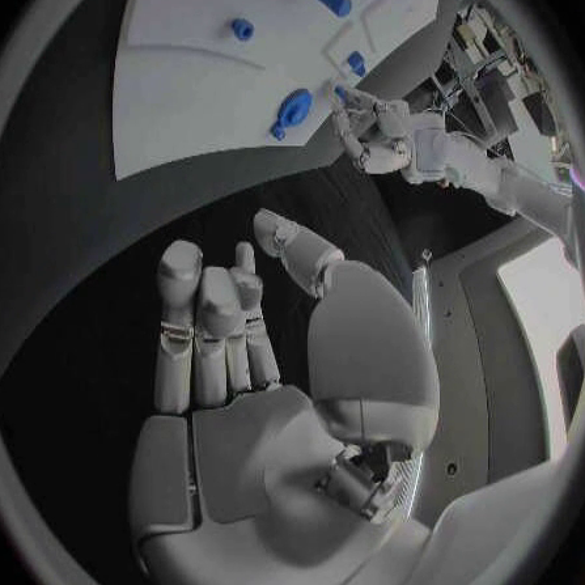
Question: The point at 183,202 or the point at 153,210, which one's closer?
a) the point at 183,202
b) the point at 153,210
Answer: b

Question: distance the point at 148,221 and the point at 177,185
a) 0.065 m
b) 0.040 m
c) 0.024 m
d) 0.107 m
Answer: a

Question: Estimate depth: the point at 177,185.
a) 0.122 m
b) 0.195 m
Answer: b

Question: Which lies at the greater depth: the point at 148,221 or the point at 156,174?
a) the point at 148,221
b) the point at 156,174
Answer: a

Question: Say the depth of the point at 272,102.
a) 0.181 m
b) 0.323 m
c) 0.102 m
Answer: a

Question: Camera-to-point at 198,144 range?
a) 0.063 m
b) 0.100 m
c) 0.159 m
Answer: c

